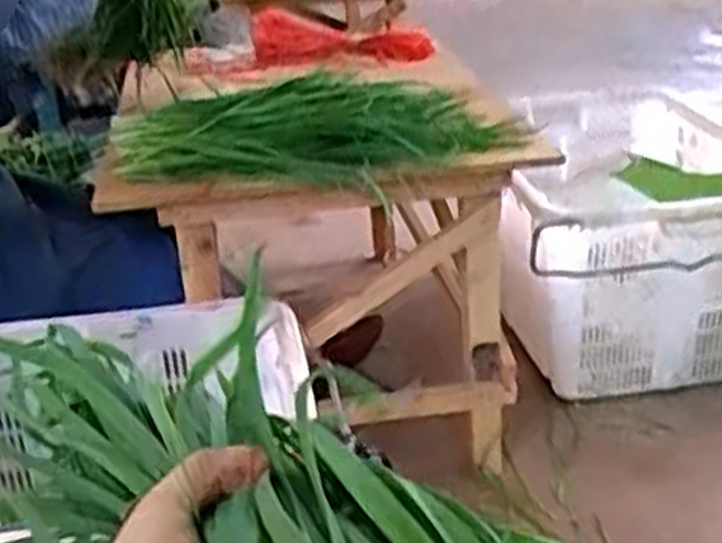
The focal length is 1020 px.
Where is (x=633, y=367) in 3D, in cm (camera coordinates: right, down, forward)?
(48.9, 17.2, 182.3)

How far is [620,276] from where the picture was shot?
1.726m

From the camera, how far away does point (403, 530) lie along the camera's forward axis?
298 millimetres

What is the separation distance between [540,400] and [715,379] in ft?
1.099

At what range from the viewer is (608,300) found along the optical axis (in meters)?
1.748

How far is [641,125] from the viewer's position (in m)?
2.348

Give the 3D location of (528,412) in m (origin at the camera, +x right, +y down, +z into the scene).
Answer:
(0.292, 0.246, 1.775)

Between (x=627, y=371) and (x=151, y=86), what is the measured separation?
106.7 cm

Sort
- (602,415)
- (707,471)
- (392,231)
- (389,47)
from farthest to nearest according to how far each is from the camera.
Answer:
(392,231) > (389,47) > (602,415) > (707,471)

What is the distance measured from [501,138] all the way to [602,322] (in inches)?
17.79

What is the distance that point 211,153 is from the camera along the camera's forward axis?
1327 millimetres

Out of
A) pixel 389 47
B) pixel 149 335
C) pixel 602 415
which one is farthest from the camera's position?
pixel 389 47

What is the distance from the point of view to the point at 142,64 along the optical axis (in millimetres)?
2047

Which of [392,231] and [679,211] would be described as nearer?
[679,211]

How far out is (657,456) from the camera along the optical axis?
1656 mm

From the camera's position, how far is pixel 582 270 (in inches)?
67.16

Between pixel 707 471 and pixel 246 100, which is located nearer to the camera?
pixel 246 100

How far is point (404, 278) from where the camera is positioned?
1.411 m

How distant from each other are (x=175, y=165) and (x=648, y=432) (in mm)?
928

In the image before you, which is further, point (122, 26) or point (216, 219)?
point (122, 26)

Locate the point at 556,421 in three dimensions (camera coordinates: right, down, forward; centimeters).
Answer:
(34.1, 26.1, 176.9)

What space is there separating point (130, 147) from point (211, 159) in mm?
121

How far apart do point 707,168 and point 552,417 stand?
803mm
